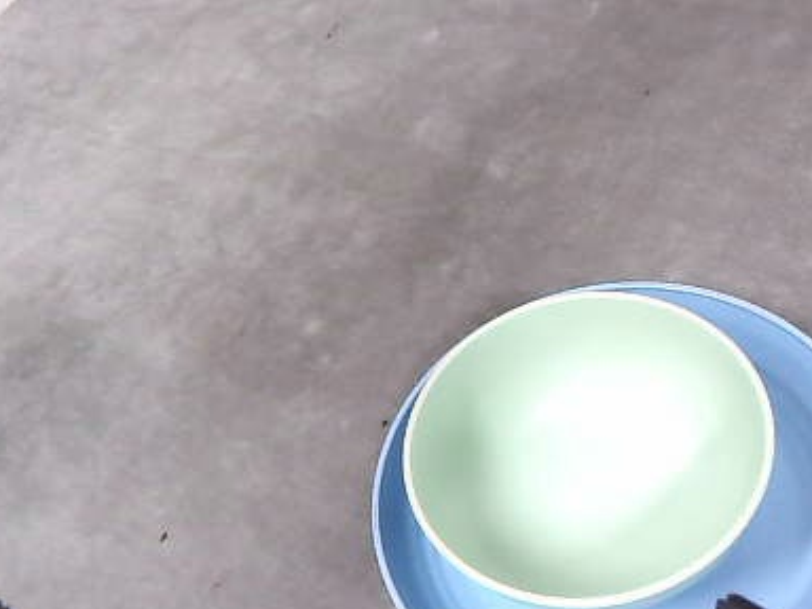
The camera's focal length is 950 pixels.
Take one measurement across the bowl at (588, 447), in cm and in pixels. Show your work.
Actual size: about 13.8 cm
Opposite edges: (404, 450), (772, 450)
Size in pixels = 772 - 404 = 368 px
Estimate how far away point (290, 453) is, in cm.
47.6
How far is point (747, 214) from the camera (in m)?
0.469
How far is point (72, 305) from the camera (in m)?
0.591
